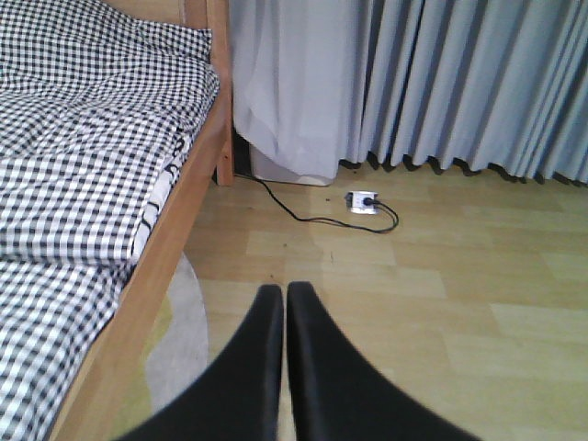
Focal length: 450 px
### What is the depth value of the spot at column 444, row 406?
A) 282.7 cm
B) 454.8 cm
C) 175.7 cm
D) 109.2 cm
D

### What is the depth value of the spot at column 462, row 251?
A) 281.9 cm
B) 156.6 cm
B

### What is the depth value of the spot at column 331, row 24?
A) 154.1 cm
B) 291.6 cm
A

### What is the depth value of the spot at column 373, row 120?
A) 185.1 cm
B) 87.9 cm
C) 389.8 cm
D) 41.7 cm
A

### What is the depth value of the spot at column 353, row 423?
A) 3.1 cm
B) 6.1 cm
B

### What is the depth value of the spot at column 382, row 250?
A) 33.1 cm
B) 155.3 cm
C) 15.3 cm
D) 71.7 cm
B

